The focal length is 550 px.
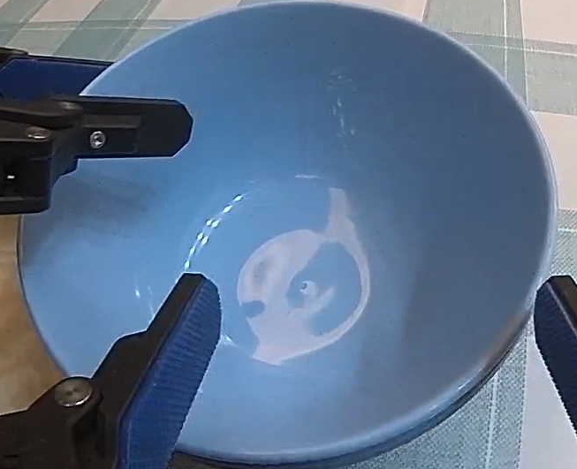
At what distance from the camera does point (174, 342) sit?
9.9 cm

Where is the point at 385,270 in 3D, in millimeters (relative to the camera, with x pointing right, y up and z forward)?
(37, -14, 204)

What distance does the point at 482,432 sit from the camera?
0.197 metres

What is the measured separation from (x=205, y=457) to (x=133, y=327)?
0.233 ft

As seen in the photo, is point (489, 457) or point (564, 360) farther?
point (489, 457)

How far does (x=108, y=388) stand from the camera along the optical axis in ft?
0.284

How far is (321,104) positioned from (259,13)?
0.146 feet

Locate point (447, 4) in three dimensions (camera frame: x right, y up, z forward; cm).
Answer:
(11.6, 17.0, 36.3)

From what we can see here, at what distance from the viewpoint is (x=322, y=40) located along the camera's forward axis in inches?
7.93

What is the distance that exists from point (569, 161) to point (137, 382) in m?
0.257

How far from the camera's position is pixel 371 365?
18.1cm

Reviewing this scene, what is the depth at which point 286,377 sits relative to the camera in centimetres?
18.8

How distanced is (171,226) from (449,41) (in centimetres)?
12.7

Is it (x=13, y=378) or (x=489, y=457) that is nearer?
(x=489, y=457)

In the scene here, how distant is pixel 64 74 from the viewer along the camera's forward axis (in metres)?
0.193

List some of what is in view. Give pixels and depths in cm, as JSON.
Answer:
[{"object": "bowl", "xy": [353, 173], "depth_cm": 21.7}]

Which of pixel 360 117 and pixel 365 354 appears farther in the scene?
pixel 360 117

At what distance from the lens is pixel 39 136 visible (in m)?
0.115
